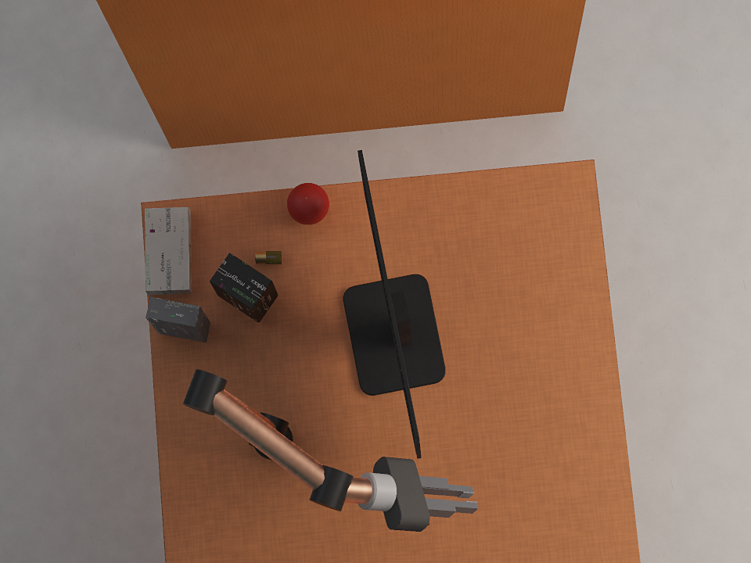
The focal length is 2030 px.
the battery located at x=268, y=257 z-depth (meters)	3.97
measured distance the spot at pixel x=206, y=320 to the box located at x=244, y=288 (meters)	0.12
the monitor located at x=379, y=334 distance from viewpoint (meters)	3.94
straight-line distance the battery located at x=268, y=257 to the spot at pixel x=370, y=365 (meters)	0.29
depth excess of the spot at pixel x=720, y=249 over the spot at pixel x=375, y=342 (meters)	0.73
